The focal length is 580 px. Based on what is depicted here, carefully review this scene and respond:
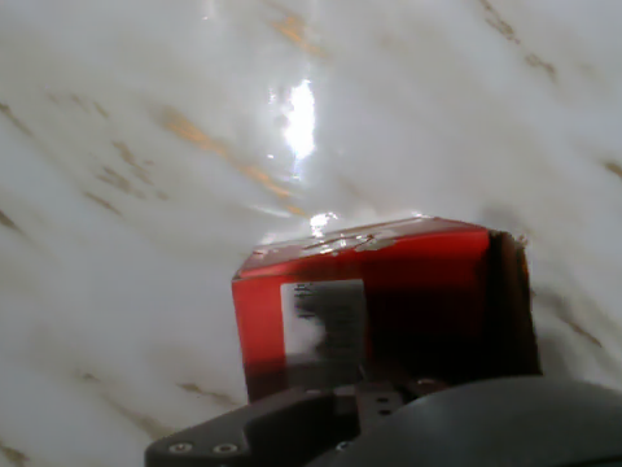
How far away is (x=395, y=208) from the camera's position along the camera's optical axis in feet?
1.327

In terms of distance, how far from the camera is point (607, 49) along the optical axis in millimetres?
398

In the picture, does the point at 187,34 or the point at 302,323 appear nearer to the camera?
the point at 302,323

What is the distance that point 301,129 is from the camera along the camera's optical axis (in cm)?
39.8

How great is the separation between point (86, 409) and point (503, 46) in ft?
1.250

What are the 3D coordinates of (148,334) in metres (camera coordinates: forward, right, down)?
(0.409, -0.115, 0.071)

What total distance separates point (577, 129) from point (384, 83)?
132 millimetres

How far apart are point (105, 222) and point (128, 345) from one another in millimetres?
89

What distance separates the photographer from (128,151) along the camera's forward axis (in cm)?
39.7

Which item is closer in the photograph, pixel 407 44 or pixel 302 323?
pixel 302 323

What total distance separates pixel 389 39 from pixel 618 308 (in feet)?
0.790

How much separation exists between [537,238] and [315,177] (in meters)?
0.156

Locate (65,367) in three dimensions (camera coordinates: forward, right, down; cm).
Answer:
(41.0, -17.5, 9.5)

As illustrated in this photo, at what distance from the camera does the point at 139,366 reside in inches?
16.18

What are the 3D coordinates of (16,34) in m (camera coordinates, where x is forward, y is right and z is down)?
(0.388, -0.198, -0.134)

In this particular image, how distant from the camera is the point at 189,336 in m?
0.410

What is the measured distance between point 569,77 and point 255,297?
0.892 ft

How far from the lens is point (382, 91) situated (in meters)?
0.397

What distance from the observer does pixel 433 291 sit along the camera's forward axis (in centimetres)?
26.2

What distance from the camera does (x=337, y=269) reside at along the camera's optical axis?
0.260 m
